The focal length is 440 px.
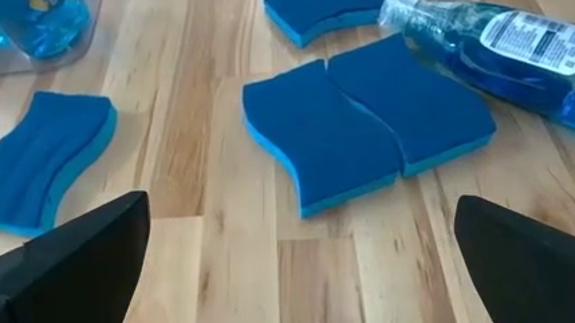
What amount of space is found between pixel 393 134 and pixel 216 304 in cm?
14.4

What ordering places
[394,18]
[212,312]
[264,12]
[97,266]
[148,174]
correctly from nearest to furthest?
1. [97,266]
2. [212,312]
3. [148,174]
4. [394,18]
5. [264,12]

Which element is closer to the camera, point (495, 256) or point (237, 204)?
point (495, 256)

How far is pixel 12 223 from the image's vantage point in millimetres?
255

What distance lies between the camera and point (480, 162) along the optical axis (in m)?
0.27

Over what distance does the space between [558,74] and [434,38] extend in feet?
0.26

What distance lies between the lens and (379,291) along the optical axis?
233mm

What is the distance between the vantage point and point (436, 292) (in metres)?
0.23

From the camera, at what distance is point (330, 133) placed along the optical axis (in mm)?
275

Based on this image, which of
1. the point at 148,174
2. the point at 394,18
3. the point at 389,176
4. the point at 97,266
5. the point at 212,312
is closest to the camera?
the point at 97,266

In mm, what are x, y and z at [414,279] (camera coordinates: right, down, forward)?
(67, 62, 235)

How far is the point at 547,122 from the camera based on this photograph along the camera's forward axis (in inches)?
11.31

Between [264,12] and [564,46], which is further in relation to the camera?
[264,12]

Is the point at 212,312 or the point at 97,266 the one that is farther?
the point at 212,312

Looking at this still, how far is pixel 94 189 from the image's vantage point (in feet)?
0.92

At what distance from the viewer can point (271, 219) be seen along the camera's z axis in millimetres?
261

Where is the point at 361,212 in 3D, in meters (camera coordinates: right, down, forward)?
(0.043, 0.030, 0.260)

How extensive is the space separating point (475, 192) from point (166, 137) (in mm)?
204

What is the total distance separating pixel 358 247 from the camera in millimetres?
248

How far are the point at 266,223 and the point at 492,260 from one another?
17.5cm

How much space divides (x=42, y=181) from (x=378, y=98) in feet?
0.73

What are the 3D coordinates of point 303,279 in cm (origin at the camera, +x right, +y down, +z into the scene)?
(0.9, 6.4, 23.9)

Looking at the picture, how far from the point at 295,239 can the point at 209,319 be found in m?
0.06
